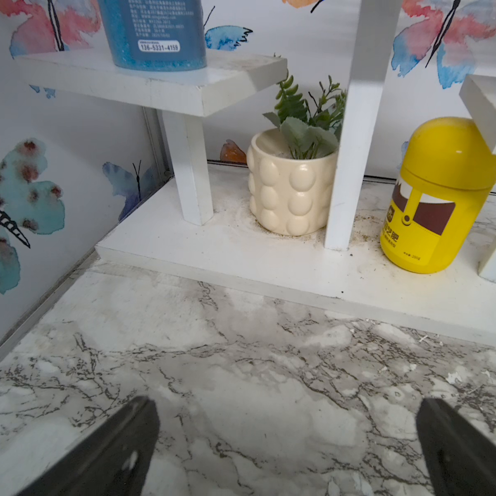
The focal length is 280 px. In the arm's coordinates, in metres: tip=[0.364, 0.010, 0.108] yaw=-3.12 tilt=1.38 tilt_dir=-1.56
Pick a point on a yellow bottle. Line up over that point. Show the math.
Yellow bottle: at (451, 168)
Where the gripper would land: below the picture
Gap right in the picture ~ 0.123 m
Gap up in the picture ~ 0.155 m
Picture right, in the arm's axes = (cos(yaw), sin(yaw)) = (cos(-3.12), sin(-3.12)) = (-1.000, -0.022)
Picture up, in the arm's axes = (-sin(yaw), cos(yaw)) = (0.022, -1.000)
Move = gap right * picture right + gap up * picture up = 0.123 * (-1.000, -0.022) + 0.155 * (0.022, -1.000) = (-0.120, -0.158) m
New position = tip + move = (0.364, 0.010) + (-0.120, -0.158) = (0.244, -0.148) m
Distance to move = sqrt((-0.120)**2 + (-0.158)**2) = 0.198 m
Lined up already (within 0.02 m)? 0.198 >= 0.02, so no
